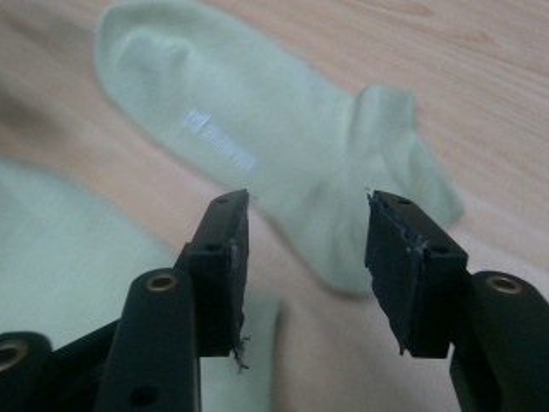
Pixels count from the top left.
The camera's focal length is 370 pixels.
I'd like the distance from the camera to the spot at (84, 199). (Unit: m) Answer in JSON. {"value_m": 0.167}
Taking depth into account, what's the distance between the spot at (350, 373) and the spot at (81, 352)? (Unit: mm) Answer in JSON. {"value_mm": 107}
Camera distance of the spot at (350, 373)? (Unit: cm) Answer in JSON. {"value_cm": 14.1}
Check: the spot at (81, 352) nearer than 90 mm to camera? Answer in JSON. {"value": true}
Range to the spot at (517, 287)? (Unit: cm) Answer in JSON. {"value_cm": 7.1}
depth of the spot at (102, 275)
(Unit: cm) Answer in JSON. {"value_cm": 15.4}
